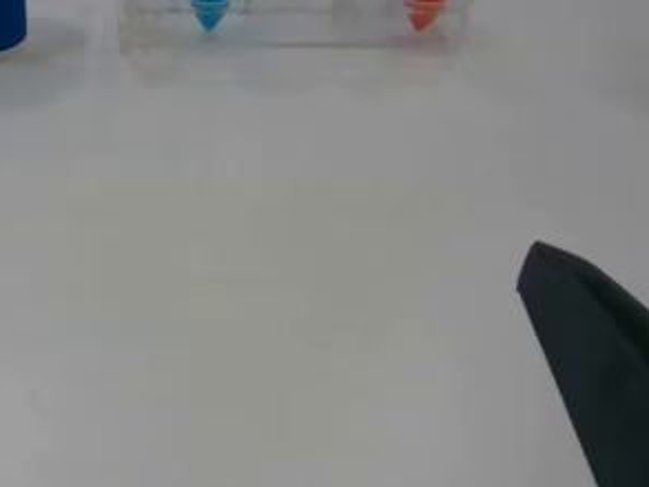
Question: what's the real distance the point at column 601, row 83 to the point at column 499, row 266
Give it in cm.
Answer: About 21.8 cm

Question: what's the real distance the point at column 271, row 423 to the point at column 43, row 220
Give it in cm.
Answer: About 16.1 cm

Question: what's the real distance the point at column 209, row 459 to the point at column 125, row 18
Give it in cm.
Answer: About 33.1 cm

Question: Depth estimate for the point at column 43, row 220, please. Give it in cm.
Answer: About 34.0 cm

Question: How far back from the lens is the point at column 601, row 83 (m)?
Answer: About 0.517 m

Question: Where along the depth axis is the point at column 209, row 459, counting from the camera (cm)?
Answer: About 25.3 cm

